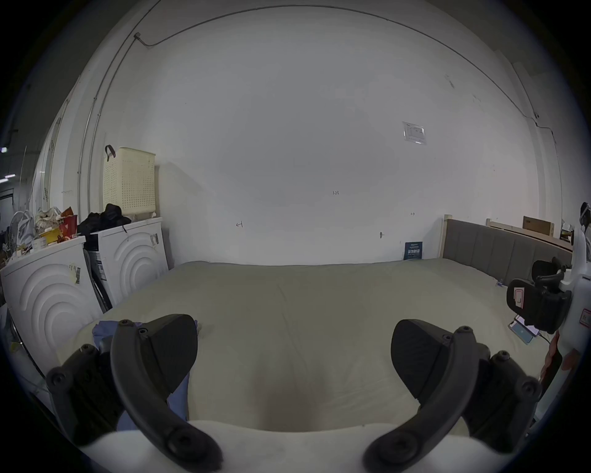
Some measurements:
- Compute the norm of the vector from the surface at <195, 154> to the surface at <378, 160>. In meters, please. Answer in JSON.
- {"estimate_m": 1.300}
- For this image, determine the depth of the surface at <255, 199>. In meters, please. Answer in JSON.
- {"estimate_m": 1.113}
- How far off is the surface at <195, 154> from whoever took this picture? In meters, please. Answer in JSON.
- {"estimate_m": 1.046}
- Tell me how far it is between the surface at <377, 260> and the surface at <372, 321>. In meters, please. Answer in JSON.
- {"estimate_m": 0.749}
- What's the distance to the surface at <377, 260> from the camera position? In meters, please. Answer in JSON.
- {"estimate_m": 1.186}
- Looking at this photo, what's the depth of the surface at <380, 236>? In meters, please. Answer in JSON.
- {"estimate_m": 1.151}
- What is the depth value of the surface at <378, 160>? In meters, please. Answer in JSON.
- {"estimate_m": 1.050}
